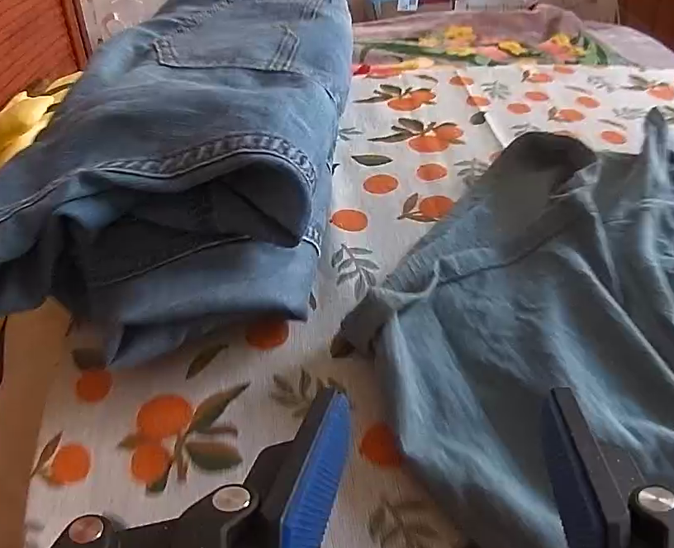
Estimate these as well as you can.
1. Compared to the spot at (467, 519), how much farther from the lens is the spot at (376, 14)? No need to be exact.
Taking the spot at (467, 519) as the reference, the spot at (376, 14) is farther away by 166 centimetres.
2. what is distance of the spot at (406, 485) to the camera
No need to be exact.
In this image, the depth of the spot at (406, 485) is roughly 18 centimetres.
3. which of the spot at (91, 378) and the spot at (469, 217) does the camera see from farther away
Comparing the spot at (469, 217) and the spot at (91, 378), the more distant object is the spot at (469, 217).
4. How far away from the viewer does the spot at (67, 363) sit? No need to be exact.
From the viewpoint of this photo, the spot at (67, 363) is 24 centimetres away.
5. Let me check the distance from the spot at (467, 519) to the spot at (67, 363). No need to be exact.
The real-world distance between the spot at (467, 519) and the spot at (67, 363) is approximately 21 centimetres.
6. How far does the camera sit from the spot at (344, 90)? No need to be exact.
The camera is separated from the spot at (344, 90) by 27 centimetres.
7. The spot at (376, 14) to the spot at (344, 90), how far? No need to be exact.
Measured point to point, the spot at (376, 14) and the spot at (344, 90) are 180 centimetres apart.
